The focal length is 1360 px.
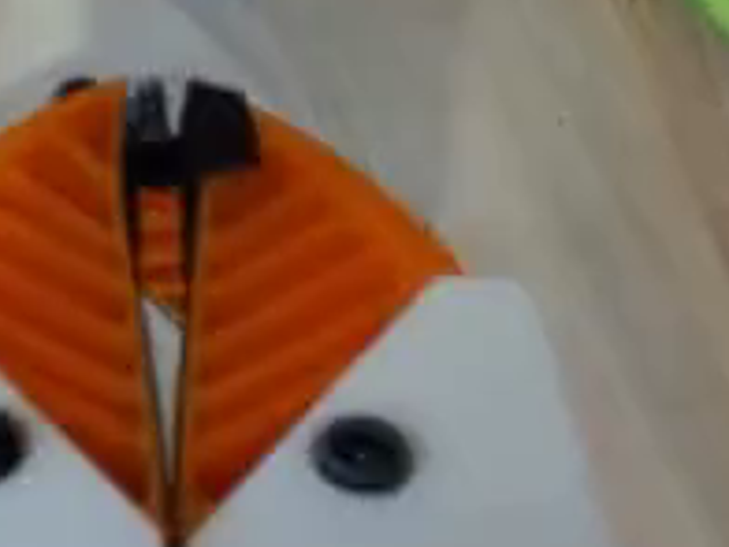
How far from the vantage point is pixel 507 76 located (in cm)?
40.3

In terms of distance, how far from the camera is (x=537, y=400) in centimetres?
15.7

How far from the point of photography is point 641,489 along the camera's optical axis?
465 millimetres

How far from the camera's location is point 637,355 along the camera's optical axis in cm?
44.5

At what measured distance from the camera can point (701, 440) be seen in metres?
0.460

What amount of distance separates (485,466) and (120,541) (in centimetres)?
3.9

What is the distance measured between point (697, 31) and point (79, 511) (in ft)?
1.014

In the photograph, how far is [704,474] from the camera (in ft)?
1.526

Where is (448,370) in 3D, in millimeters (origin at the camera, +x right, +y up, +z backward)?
(9, -11, -160)

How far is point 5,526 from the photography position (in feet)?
0.439

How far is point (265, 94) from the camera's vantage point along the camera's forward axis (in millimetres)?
396

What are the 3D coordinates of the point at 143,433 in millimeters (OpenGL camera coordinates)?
(-25, -18, -156)

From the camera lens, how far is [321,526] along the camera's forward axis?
139mm

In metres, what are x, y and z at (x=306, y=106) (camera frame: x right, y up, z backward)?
(-0.017, 0.049, -0.400)
